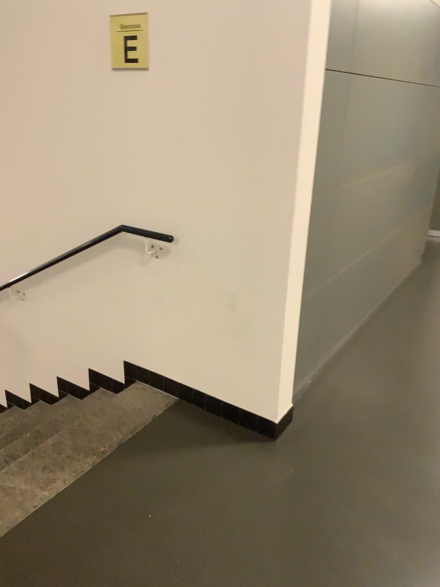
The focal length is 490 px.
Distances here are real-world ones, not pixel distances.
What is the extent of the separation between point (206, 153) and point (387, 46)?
4.79 feet

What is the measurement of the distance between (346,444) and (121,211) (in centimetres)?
155

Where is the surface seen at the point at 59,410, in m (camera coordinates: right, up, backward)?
(-0.89, -0.69, -2.72)

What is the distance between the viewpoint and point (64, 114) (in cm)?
243

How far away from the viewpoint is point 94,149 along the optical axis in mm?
2387

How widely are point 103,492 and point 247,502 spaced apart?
57 cm

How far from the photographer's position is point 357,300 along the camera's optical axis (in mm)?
3148

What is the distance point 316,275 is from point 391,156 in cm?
113

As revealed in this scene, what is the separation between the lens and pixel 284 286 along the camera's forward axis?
6.62 feet

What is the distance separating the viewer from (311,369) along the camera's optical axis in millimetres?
2719

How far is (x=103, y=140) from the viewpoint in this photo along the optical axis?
2.33 m

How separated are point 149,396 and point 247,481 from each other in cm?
76

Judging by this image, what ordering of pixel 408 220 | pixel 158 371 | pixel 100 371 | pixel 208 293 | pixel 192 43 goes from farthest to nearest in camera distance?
pixel 408 220
pixel 100 371
pixel 158 371
pixel 208 293
pixel 192 43

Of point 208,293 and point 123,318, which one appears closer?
point 208,293

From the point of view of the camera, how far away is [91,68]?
2.24 m

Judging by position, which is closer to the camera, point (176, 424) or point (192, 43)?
point (192, 43)

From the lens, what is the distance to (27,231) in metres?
2.89

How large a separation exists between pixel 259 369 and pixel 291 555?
0.76 m

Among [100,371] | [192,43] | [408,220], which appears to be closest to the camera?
[192,43]

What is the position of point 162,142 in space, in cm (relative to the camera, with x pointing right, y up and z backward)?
(-25, 64, -214)

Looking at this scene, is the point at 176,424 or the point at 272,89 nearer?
the point at 272,89

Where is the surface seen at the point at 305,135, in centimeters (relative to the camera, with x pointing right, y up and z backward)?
(31, 56, -179)

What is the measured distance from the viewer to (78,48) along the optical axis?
2.26m
